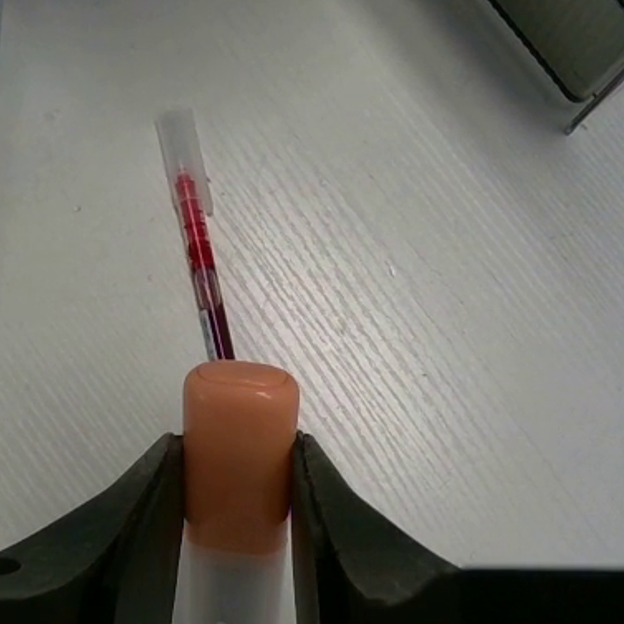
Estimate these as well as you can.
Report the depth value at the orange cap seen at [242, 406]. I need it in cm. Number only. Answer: 12.7
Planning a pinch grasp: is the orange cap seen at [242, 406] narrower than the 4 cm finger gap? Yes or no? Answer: Yes.
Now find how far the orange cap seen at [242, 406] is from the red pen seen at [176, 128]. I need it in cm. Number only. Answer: 17.7
